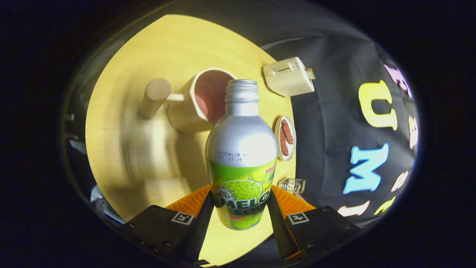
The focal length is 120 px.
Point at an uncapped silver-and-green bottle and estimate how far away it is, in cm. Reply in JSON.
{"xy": [241, 156], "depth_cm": 8.0}
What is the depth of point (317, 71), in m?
0.548
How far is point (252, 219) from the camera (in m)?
0.113
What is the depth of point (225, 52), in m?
0.287
